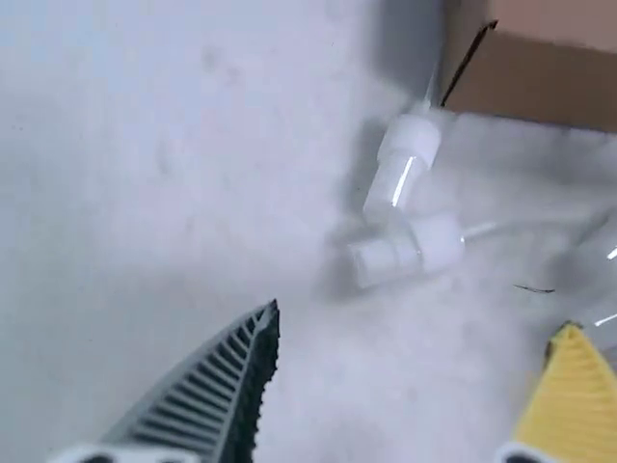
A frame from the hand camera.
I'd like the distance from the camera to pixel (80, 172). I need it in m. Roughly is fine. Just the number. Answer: 0.18
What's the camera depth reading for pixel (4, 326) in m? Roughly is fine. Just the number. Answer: 0.17
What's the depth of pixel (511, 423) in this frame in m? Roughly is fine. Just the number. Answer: 0.16
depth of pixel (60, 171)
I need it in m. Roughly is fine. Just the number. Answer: 0.18
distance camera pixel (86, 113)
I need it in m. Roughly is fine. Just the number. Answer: 0.19
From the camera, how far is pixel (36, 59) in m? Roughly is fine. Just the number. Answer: 0.19
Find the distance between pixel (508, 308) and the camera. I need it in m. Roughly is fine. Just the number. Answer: 0.17
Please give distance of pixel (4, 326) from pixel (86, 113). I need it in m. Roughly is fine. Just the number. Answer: 0.09
